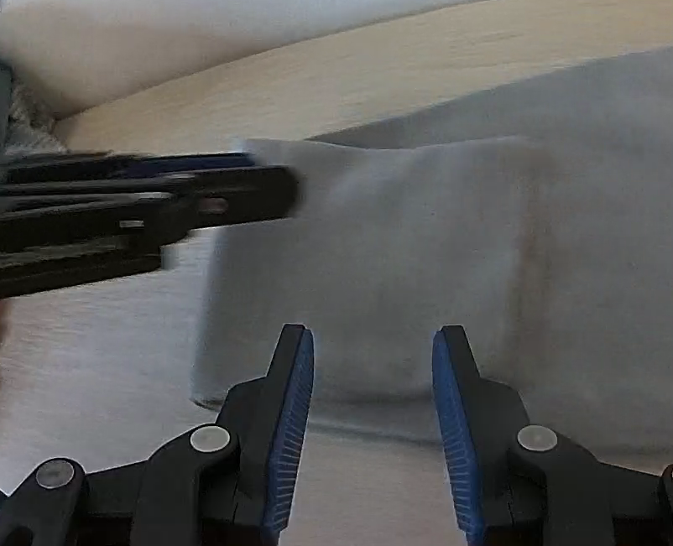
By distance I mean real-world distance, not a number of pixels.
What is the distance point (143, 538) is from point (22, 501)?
0.02m

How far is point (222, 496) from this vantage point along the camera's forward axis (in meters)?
0.07

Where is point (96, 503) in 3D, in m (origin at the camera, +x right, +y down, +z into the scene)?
(-0.039, 0.039, 0.072)

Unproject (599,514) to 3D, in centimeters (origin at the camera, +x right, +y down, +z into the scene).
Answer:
(3.6, 3.6, 6.2)

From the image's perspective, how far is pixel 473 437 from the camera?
85mm

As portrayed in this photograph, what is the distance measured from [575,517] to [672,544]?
16 millimetres

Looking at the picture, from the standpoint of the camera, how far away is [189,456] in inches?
3.07

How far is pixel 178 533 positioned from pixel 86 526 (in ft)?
0.07

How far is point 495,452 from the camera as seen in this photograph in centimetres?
8.1

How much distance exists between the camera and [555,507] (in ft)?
0.21

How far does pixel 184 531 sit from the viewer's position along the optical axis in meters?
0.06

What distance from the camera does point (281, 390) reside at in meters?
0.10

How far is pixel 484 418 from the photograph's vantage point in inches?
3.50

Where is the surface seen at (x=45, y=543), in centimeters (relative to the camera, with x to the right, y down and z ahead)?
(-4.1, 4.0, 5.8)

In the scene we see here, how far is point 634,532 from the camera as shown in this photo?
6.5 centimetres
